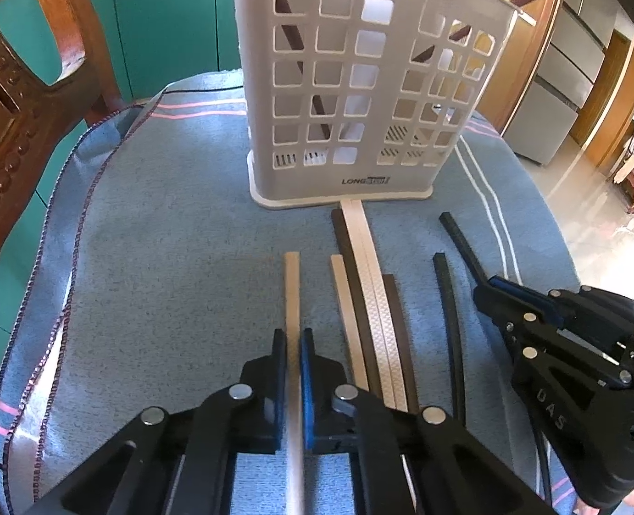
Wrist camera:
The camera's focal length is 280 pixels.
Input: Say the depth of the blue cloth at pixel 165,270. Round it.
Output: About 5 in
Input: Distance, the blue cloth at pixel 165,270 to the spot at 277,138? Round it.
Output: About 4 in
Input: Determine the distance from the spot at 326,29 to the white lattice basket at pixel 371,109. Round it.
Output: About 2 in
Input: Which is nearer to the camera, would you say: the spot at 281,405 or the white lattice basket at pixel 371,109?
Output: The spot at 281,405
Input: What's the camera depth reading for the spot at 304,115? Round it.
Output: About 5 in
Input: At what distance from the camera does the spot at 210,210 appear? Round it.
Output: About 6 in
